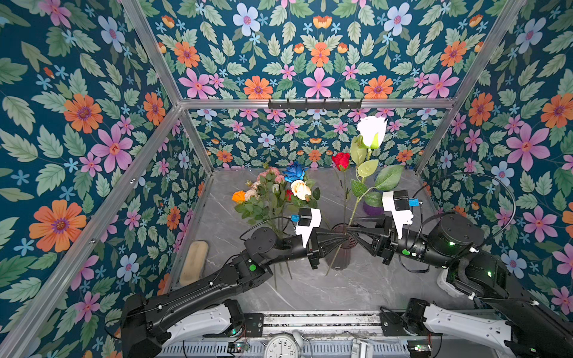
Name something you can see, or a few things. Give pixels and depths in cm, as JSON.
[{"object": "blue artificial flower", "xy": [296, 172], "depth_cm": 61.1}, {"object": "orange yellow artificial rose", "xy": [239, 196], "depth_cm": 105.0}, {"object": "aluminium front mounting rail", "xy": [315, 319], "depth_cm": 77.2}, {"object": "black hook rail", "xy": [338, 104], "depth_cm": 93.8}]
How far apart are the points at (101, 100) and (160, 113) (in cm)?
24.5
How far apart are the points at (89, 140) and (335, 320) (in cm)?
92.2
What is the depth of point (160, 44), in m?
0.783
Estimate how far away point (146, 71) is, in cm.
78.3
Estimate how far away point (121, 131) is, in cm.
67.6
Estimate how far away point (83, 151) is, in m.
0.566
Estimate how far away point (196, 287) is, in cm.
46.1
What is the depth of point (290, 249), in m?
0.516
